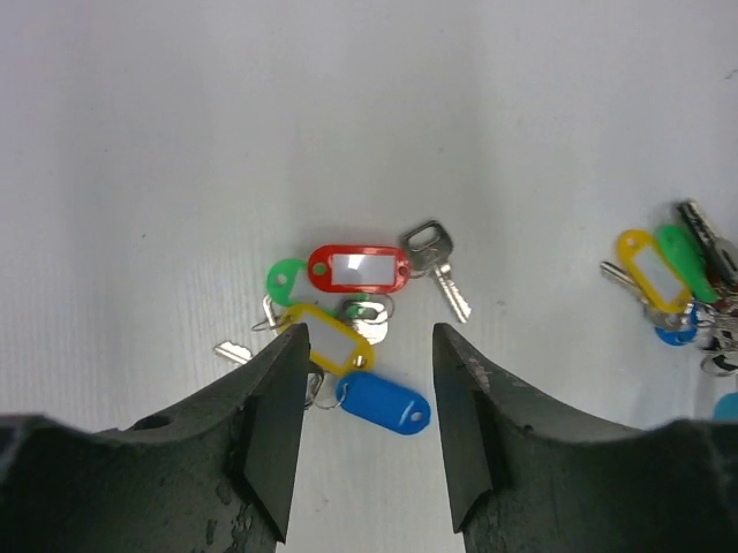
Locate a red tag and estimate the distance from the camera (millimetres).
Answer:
(358, 269), 208 mm
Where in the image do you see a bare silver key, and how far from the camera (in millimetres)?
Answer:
(435, 257), 219 mm
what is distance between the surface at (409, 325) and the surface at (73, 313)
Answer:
154 mm
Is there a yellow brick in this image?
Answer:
no
